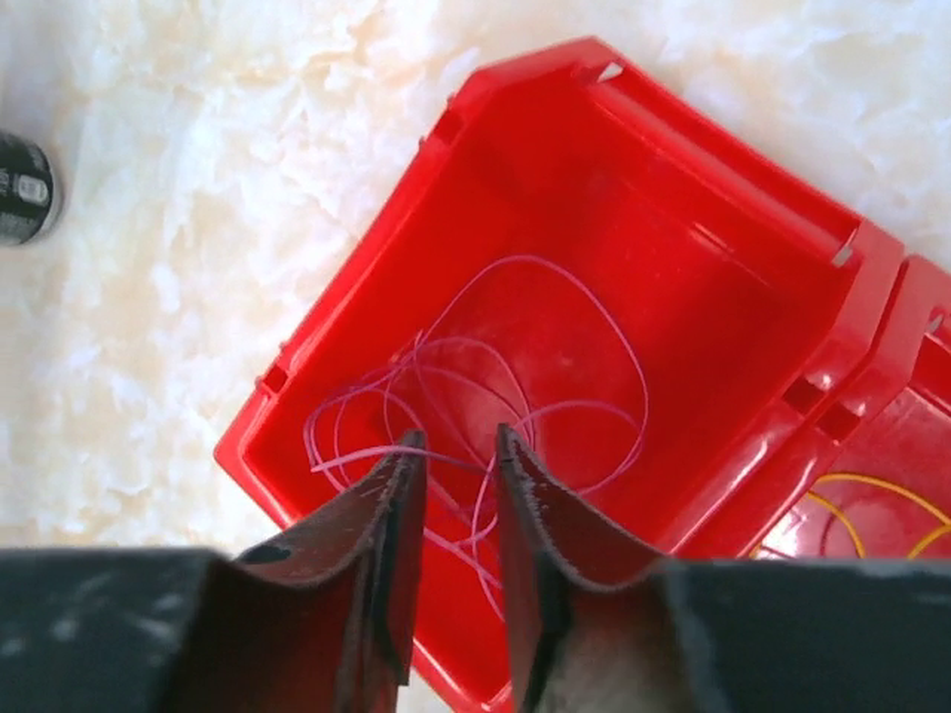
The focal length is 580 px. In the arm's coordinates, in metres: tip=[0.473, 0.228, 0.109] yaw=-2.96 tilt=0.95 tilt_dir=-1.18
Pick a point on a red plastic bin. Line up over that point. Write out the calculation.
Red plastic bin: at (745, 285)
Where the gripper would land: (524, 421)
Error right in the image: about 0.080 m
Error up in the image: about 0.049 m
Image right, in the arm's axes = (cos(yaw), sin(yaw)) = (cos(-2.96), sin(-2.96)) = (-0.984, -0.181)
Image up, in the arm's axes = (-sin(yaw), cos(yaw)) = (0.181, -0.984)
Move = error right * image right + error up * image up = 0.080 * (-0.984, -0.181) + 0.049 * (0.181, -0.984) = (-0.070, -0.063) m
Goal = tip + move = (0.473, 0.228) + (-0.070, -0.063) = (0.403, 0.165) m
Length of the move = sqrt((-0.070)^2 + (-0.063)^2) = 0.094 m
Lined up before moving (within 0.02 m)? 0.094 >= 0.02, so no
